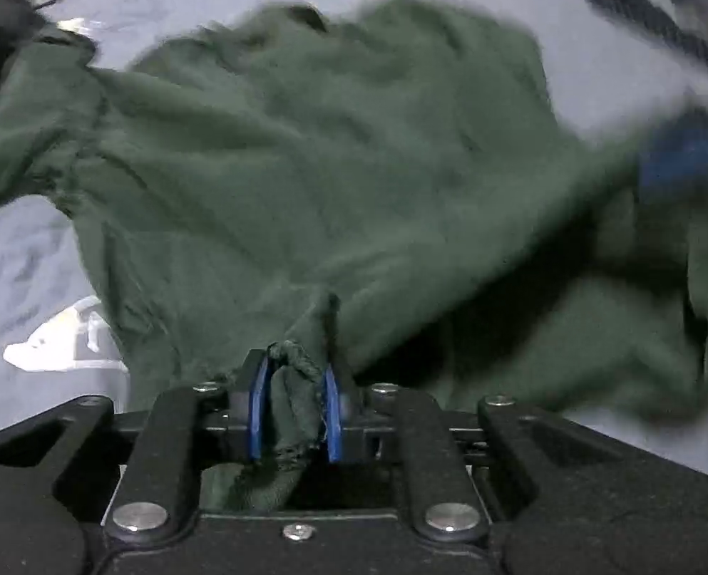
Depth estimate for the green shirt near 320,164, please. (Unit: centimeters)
Depth: 31.0 cm.

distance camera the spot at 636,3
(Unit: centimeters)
It's 57.1 cm away.

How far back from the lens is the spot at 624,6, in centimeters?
Around 59.0 cm.

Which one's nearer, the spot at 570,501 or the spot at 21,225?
The spot at 570,501 is nearer.

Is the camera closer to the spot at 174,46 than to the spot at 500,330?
no

